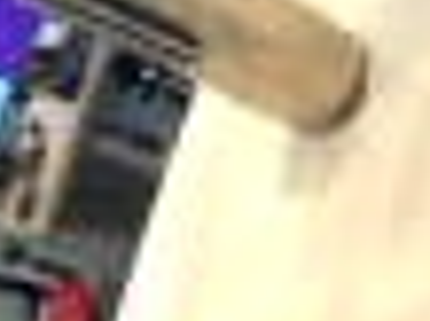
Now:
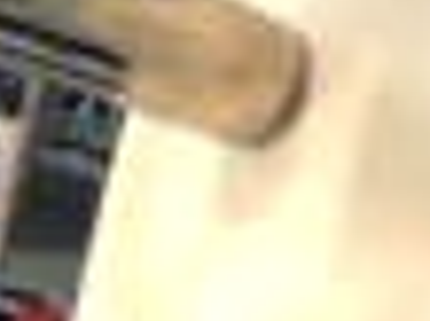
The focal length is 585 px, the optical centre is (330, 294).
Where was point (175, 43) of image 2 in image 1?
[252, 37]
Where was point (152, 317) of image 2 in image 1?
[212, 278]
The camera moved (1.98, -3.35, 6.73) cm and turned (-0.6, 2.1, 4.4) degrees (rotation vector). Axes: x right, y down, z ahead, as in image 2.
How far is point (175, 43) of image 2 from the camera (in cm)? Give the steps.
Match in image 1: (252, 37)
Lens distortion: too large to triangulate
Estimated depth: about 34.1 cm
